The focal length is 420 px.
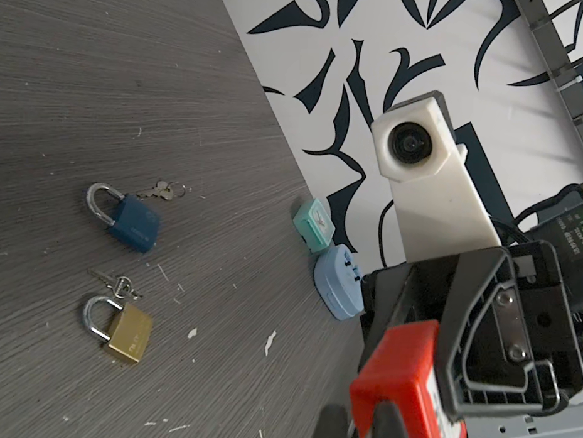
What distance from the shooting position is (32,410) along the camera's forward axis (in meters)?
0.280

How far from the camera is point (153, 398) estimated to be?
1.137ft

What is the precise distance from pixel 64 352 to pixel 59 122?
172 millimetres

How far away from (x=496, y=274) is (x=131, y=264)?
0.296 metres

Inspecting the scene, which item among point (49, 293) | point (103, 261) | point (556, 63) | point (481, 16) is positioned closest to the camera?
point (49, 293)

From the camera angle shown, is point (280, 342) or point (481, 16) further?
point (481, 16)

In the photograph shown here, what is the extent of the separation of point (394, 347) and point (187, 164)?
39.6 cm

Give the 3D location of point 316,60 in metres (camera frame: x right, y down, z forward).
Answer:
(0.051, -0.273, 0.756)

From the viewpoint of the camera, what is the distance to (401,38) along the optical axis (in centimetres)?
69.0

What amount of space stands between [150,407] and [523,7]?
681 millimetres

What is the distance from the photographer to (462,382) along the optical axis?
134 millimetres

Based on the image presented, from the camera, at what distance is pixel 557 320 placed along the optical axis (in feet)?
0.577

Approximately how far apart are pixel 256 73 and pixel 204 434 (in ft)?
1.771

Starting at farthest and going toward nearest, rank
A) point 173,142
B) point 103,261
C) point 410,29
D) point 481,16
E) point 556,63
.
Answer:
1. point 410,29
2. point 481,16
3. point 556,63
4. point 173,142
5. point 103,261

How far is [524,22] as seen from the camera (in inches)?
23.95

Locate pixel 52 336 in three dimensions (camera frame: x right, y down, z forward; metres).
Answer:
(-0.150, 0.069, 0.305)

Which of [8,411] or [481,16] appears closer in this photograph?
[8,411]

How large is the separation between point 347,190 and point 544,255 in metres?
0.597

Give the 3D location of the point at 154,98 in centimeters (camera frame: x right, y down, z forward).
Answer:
(-14.5, -12.5, 48.4)

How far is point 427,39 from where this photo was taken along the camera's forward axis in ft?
2.209

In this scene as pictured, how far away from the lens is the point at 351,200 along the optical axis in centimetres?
78.0

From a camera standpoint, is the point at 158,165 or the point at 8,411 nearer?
the point at 8,411

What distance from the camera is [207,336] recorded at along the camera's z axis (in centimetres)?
41.5
